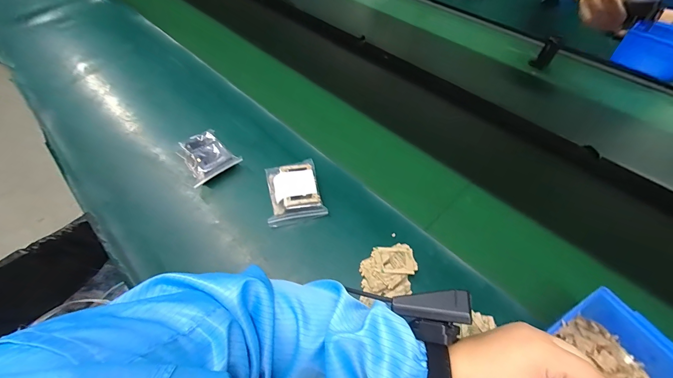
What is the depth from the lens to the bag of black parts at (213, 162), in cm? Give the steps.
Edge pixels: (193, 184), (242, 160)
Actual size across the line of sight ≈ 9.9 cm
Size in the image = √((242 − 193)² + (184 − 160)²) = 55 px
Focal length ≈ 310 px
Depth = focal length × actual size ÷ size in the image = 310 × 9.9 ÷ 55 = 55.8 cm
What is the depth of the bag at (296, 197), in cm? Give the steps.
Edge pixels: (267, 222), (327, 208)
Actual size across the line of sight ≈ 10.1 cm
Size in the image = √((327 − 267)² + (222 − 208)²) = 62 px
Depth = focal length × actual size ÷ size in the image = 310 × 10.1 ÷ 62 = 50.5 cm
